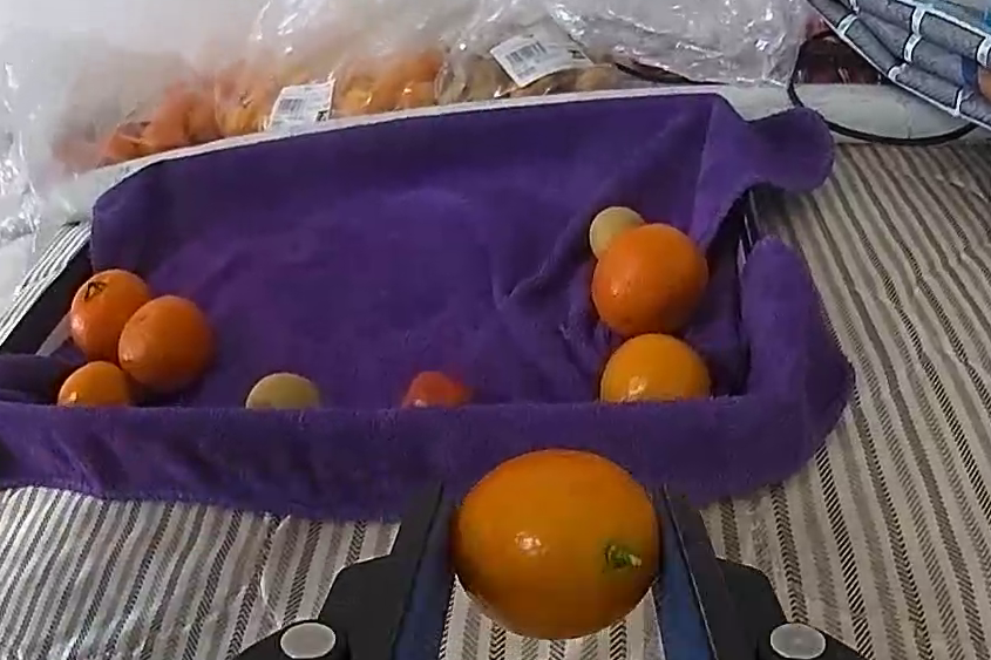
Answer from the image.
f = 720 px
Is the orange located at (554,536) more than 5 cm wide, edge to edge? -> no
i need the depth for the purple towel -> That's 32.1 cm.
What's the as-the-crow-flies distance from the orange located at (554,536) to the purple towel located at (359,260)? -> Just about 24.4 cm.
